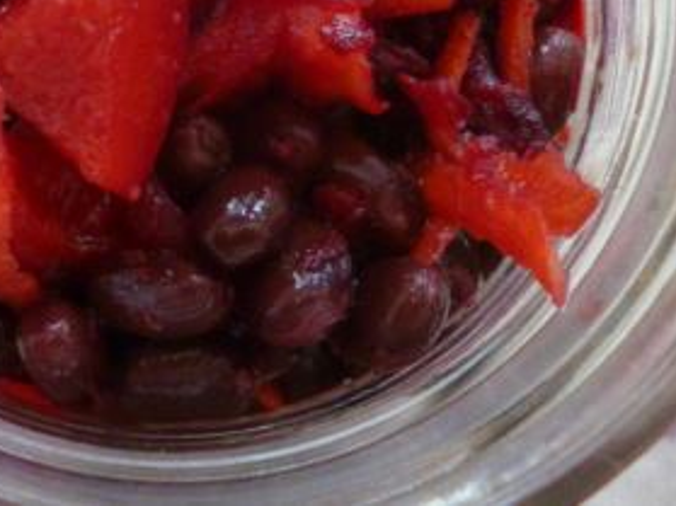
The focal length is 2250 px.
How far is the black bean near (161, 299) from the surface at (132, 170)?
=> Close to 0.012 meters.
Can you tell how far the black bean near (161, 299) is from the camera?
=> Approximately 0.196 meters.
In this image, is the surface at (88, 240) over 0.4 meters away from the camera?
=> nope
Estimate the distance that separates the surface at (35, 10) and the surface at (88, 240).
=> Looks like 0.022 meters.
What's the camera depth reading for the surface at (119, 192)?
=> 0.199 meters from the camera.
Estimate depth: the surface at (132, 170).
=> 0.199 meters.
